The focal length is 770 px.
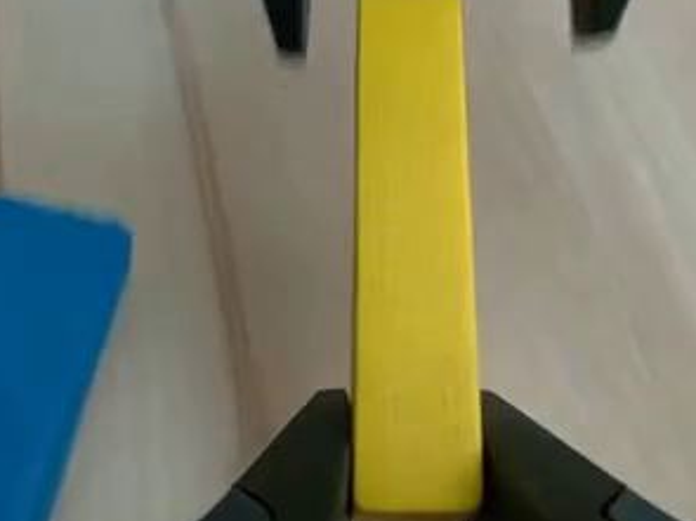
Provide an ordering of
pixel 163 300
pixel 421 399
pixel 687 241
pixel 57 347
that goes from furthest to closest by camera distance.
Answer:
pixel 687 241 → pixel 163 300 → pixel 57 347 → pixel 421 399

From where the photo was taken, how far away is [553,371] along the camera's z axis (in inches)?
7.00

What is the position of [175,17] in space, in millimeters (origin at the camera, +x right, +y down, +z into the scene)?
(-45, -63, 202)

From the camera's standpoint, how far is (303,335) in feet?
0.546

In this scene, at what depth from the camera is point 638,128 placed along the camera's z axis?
224 millimetres

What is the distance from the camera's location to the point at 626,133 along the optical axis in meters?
0.222

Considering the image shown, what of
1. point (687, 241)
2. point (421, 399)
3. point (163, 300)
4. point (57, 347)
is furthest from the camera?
point (687, 241)

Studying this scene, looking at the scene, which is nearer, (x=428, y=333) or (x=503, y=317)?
(x=428, y=333)

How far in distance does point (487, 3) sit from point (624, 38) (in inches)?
1.78

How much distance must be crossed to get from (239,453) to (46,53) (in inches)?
4.25

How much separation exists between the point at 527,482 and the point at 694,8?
0.765 feet

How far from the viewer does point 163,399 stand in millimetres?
152

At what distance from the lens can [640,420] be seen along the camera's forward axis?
0.582ft

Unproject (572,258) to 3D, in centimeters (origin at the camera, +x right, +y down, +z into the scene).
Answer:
(5.6, 0.0, 19.5)

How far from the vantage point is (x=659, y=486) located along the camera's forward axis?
170 mm

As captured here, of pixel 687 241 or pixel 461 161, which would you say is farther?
pixel 687 241

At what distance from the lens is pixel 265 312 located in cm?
16.7

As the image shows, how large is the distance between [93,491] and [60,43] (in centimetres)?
10.9

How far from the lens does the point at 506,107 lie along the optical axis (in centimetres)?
21.5

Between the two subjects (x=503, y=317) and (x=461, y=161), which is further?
(x=503, y=317)

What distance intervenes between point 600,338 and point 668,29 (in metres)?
0.121

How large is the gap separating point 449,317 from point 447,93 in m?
0.032

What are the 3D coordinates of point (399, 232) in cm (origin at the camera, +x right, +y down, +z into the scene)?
(0.6, -0.3, 9.6)
